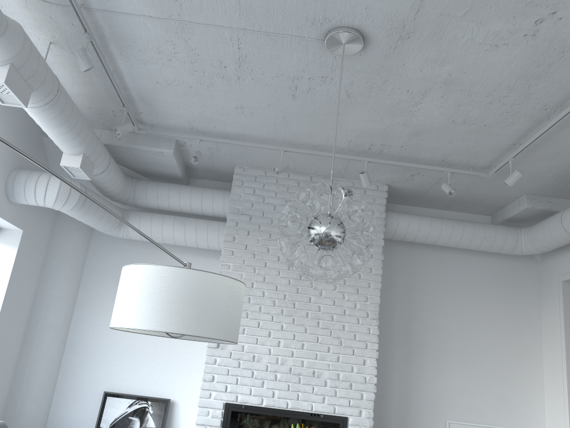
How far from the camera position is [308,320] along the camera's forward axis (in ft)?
16.0

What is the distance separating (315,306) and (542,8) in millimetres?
3210

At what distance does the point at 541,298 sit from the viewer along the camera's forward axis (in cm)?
566

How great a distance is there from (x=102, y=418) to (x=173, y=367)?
0.84 meters

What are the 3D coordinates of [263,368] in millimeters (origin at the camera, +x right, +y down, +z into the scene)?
(-204, 1469, 4710)

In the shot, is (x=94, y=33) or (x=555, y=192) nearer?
(x=94, y=33)

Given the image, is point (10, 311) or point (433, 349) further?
point (433, 349)

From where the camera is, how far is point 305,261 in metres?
2.93

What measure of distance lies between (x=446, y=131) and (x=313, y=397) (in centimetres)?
270

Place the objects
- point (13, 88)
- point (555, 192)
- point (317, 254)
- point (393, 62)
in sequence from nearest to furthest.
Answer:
point (317, 254), point (13, 88), point (393, 62), point (555, 192)

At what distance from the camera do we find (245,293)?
16.1ft

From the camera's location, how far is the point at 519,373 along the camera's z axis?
5.41 meters

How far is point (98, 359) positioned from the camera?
5214 mm

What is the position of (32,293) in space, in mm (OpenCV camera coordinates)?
(-2568, 811, 5010)

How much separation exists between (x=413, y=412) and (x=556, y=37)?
3920 mm

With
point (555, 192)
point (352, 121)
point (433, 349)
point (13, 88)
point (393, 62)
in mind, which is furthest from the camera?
point (433, 349)

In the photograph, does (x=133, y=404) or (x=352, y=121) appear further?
(x=133, y=404)

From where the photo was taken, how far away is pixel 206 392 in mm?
4627

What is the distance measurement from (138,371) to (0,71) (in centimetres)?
340

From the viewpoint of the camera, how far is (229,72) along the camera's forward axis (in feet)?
11.9

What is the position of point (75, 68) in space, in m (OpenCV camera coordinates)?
(-1.62, -1.13, 3.83)

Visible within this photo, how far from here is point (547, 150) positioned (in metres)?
4.22

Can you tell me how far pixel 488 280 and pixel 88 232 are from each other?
459cm
